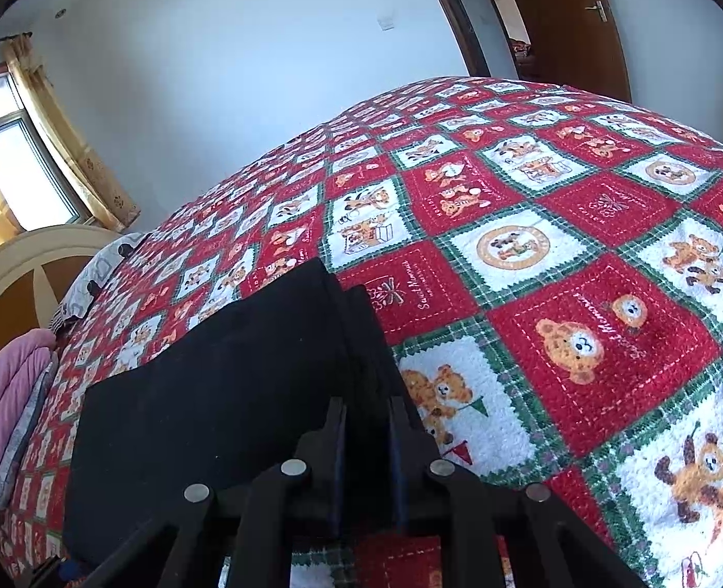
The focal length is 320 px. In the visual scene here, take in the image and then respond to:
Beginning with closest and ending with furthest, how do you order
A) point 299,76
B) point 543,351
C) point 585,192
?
1. point 543,351
2. point 585,192
3. point 299,76

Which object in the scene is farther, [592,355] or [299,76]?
[299,76]

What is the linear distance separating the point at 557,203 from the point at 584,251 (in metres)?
0.070

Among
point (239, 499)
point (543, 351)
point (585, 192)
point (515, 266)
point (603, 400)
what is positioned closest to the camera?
point (239, 499)

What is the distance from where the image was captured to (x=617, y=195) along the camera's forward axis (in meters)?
0.178

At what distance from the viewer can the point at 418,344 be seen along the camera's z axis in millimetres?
162

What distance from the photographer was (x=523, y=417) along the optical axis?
104 mm

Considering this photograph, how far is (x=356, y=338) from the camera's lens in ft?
0.462

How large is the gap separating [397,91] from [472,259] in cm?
112.6

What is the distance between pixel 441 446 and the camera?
4.43 inches

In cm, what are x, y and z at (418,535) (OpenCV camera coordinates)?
(1.4, 5.6, 5.8)

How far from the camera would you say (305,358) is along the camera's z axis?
13.2 cm

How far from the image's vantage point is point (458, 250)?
212 millimetres

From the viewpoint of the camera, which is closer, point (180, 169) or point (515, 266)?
point (515, 266)

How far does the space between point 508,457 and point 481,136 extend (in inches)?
15.39

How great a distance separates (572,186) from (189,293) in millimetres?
476

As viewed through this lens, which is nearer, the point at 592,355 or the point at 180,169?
the point at 592,355

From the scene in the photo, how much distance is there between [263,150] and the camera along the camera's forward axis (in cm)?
188.9

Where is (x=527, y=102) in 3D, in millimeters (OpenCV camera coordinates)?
(288, -345, 430)

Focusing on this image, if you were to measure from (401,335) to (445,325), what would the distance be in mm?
25

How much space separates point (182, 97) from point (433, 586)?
2.343 m

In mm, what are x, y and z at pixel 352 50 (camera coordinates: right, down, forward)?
(-55, -1567, 1599)

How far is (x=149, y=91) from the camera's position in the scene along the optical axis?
4.682ft
